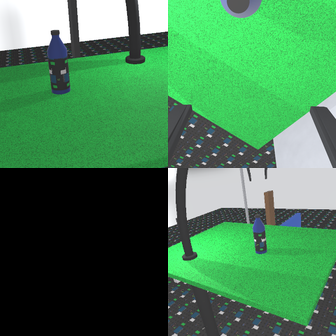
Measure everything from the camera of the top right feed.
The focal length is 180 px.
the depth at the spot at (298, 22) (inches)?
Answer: Its depth is about 18.6 inches.
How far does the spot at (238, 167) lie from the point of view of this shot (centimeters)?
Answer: I'd say 219.0 centimeters.
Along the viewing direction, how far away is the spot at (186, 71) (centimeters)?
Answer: Depth: 54.5 centimeters.
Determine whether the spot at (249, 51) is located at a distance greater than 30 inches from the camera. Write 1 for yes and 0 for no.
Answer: 0
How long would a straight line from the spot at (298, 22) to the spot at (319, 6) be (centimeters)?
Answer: Straight line: 5.9 centimeters.
